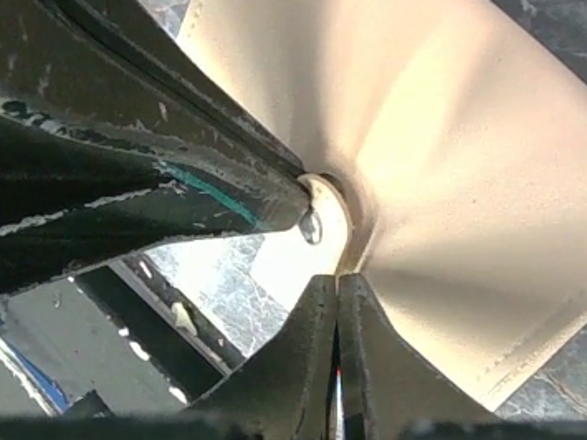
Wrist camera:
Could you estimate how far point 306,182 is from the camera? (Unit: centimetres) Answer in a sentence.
The depth is 15.0 cm.
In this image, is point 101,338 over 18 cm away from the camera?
Yes
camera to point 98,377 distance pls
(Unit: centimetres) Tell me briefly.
27.2 cm, roughly.
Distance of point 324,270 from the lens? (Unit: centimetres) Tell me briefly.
Depth: 15.7 cm.
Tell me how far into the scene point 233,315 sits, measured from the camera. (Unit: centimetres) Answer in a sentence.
Point 233,315 sits about 21.0 cm away.
